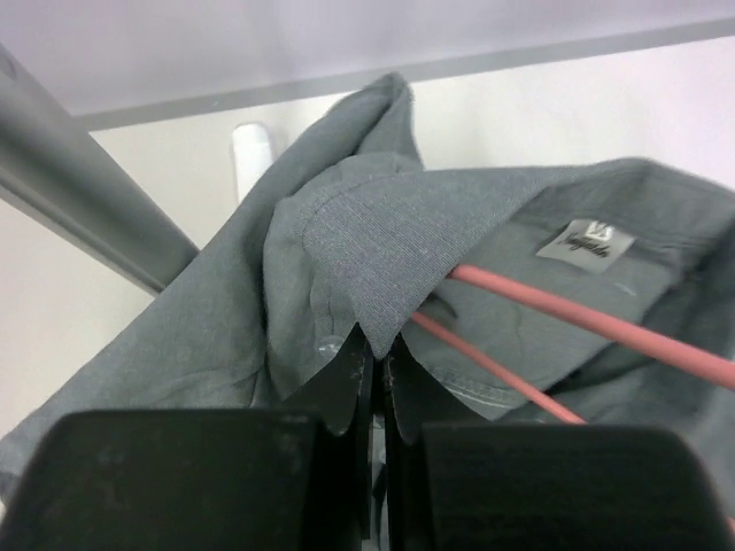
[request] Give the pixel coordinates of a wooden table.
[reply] no wooden table visible
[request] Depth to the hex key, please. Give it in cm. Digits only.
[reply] not in frame
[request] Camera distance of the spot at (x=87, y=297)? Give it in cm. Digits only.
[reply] 33.9
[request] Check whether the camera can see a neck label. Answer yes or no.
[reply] yes
